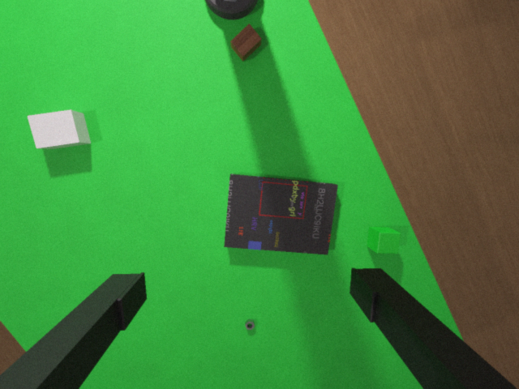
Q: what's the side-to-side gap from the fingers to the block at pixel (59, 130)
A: Left by 28.8 cm.
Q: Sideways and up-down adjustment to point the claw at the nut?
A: Left by 0.2 cm / down by 26.9 cm.
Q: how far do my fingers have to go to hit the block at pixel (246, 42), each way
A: Left by 0.3 cm / up by 22.5 cm / forward by 30.3 cm.
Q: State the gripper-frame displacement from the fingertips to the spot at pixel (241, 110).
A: Left by 1.2 cm / up by 12.7 cm / forward by 32.0 cm.
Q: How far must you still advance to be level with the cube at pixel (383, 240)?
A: 27.7 cm.
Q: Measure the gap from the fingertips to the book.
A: 30.1 cm.
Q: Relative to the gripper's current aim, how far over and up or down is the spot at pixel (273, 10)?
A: Right by 4.1 cm / up by 28.2 cm.
